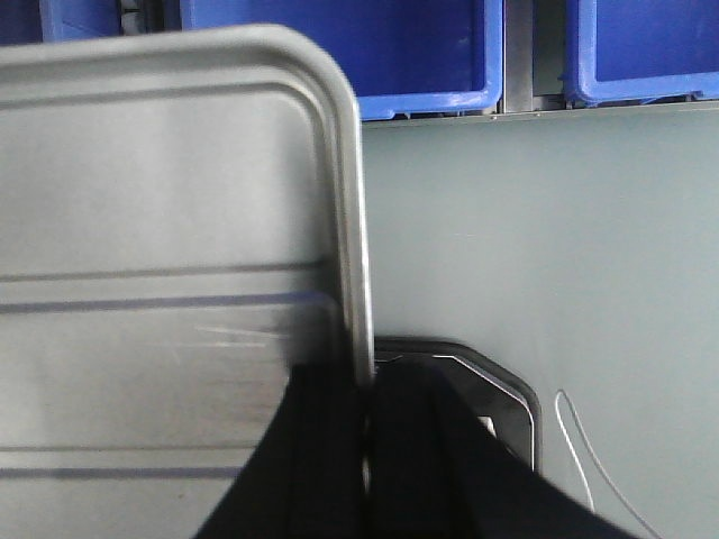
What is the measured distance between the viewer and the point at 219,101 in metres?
0.118

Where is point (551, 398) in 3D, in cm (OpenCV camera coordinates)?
(34.5, 26.7, 100.6)

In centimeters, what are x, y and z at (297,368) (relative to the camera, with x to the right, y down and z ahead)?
(-1.4, 2.6, 12.3)

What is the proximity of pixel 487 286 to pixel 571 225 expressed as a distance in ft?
0.552

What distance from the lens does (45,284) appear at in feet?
0.431

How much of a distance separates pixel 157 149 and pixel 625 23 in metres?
0.915

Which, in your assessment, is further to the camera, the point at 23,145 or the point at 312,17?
the point at 312,17

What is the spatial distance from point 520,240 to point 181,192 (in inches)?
33.38

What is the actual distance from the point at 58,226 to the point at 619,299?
94.8 centimetres

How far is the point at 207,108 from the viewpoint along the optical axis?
0.118 metres

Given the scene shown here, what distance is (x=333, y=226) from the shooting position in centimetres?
13.0

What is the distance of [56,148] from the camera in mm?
123

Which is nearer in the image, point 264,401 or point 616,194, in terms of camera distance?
point 264,401

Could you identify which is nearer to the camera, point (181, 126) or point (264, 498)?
point (264, 498)

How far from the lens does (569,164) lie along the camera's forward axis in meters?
0.899

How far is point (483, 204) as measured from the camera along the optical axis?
90.6 centimetres

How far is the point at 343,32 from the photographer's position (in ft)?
2.755

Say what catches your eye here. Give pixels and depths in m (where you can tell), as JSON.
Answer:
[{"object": "wide blue bin", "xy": [416, 55], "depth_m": 0.863}, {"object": "grey metal post", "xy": [518, 55]}]
